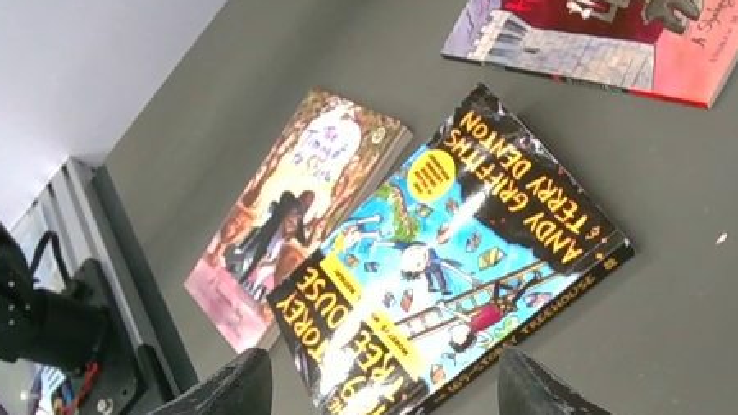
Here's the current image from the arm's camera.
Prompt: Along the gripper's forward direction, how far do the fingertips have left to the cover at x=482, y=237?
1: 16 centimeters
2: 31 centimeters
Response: 1

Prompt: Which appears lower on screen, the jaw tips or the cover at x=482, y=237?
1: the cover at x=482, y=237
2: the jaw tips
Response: 2

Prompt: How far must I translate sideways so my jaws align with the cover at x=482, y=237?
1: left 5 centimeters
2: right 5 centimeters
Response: 2

